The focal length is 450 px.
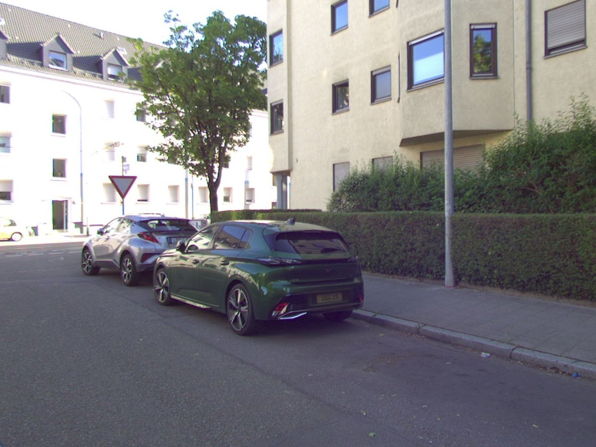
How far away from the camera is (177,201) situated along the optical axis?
3912 centimetres

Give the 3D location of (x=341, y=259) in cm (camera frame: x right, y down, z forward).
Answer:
(58, 45, 588)

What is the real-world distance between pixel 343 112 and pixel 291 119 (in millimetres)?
2995

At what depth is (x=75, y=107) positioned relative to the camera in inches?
1319

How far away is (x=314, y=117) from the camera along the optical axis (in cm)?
1645

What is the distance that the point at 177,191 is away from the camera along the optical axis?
39.1 meters

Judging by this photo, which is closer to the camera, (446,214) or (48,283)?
(446,214)

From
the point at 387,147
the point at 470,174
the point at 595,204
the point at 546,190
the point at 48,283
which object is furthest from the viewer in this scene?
the point at 387,147

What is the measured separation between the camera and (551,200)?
7.69 metres

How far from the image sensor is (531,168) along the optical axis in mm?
7989

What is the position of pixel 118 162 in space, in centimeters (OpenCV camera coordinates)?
(-1347, -453, 3551)

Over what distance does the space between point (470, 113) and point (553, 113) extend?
1786 millimetres

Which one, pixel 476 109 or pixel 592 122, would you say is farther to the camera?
pixel 476 109

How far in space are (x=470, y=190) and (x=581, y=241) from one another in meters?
3.14

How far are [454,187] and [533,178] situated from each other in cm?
141

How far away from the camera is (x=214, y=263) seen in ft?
21.0

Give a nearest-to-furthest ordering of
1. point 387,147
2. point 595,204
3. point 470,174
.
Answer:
point 595,204
point 470,174
point 387,147

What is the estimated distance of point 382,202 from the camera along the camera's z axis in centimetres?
1220

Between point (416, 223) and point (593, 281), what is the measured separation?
10.5ft

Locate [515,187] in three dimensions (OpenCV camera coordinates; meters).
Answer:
(4.03, -0.65, 8.10)

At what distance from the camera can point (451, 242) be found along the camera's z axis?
8.09 meters

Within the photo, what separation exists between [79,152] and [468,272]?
32314 mm

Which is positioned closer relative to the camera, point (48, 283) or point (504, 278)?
point (504, 278)
